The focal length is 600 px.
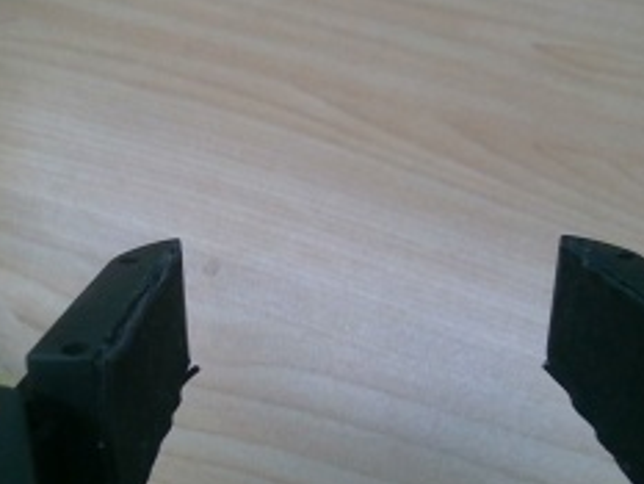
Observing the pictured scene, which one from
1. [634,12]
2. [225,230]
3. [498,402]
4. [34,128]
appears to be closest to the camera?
[498,402]

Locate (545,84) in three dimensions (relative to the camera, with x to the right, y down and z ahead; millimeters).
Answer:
(89, -62, 237)

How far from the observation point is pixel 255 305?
0.608ft

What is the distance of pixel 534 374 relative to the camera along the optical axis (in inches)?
6.85

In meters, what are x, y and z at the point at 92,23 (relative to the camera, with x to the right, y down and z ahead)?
(-0.098, -0.094, 0.256)

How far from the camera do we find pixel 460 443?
0.163 meters

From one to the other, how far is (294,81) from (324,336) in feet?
0.356

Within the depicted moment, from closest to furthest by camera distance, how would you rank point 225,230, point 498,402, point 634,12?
point 498,402 < point 225,230 < point 634,12

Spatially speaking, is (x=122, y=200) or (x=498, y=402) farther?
(x=122, y=200)

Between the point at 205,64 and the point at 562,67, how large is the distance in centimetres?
14.4

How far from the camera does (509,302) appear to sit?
186mm

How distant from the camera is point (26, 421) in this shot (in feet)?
0.206

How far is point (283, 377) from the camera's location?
17.3 centimetres

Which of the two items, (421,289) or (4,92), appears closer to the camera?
(421,289)

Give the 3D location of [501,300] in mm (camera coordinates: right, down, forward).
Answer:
(56, 18, 186)

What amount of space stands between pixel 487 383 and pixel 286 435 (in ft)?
0.194

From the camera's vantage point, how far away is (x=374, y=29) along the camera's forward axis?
0.833 ft

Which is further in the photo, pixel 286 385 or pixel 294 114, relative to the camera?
pixel 294 114

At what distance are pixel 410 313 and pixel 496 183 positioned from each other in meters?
0.061

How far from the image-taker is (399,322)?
7.18 inches

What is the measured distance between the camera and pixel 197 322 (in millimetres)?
182

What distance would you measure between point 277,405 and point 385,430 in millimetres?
31
